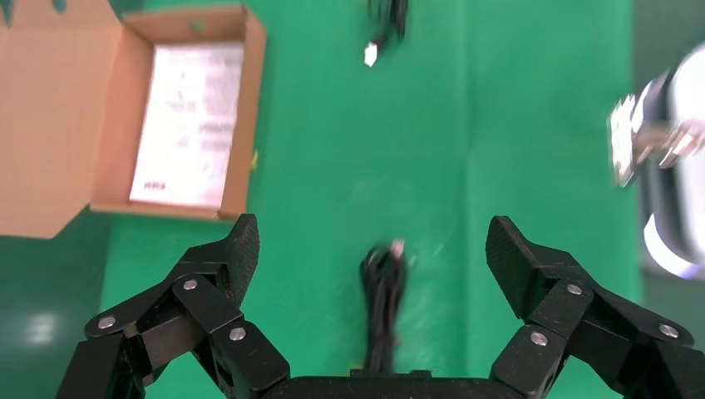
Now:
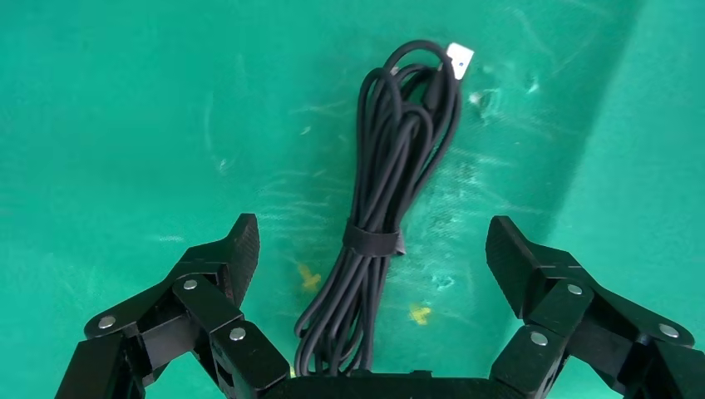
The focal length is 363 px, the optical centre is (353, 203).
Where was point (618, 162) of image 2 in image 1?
[486, 280]
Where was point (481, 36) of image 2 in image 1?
[403, 238]
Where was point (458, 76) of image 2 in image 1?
[398, 257]
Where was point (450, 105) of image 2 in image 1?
[396, 272]
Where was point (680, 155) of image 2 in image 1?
hidden
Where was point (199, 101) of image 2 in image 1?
[281, 293]
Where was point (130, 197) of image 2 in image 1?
hidden
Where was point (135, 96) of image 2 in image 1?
[250, 297]
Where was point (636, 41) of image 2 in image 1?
[471, 225]
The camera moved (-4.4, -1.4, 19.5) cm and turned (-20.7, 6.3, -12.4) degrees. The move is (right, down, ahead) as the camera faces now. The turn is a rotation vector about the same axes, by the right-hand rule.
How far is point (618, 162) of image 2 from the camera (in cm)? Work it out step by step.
In image 1: (486, 280)
Lens distortion: small
Corrected for the turn = (486, 280) rotated by (20.7, -6.3, 12.4) degrees = (435, 169)
Disparity in x = 435 - 618 = -183 px
Pixels from centre = 435 - 353 = 82 px
Depth = (focal length * move right - pixels from centre * move ahead) / disparity = (363 * (-4.4) - 82 * 19.5) / (-183) = (-1597.2 - 1599) / (-183) = -3196.2 / (-183) = 17.5 cm
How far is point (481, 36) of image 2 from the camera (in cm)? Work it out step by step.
In image 1: (403, 238)
Lens distortion: small
Corrected for the turn = (403, 238) rotated by (20.7, -6.3, 12.4) degrees = (369, 112)
Disparity in x = 369 - 481 = -112 px
Pixels from centre = 369 - 353 = 16 px
Depth = (focal length * move right - pixels from centre * move ahead) / disparity = (363 * (-4.4) - 16 * 19.5) / (-112) = (-1597.2 - 312) / (-112) = -1909.2 / (-112) = 17.0 cm
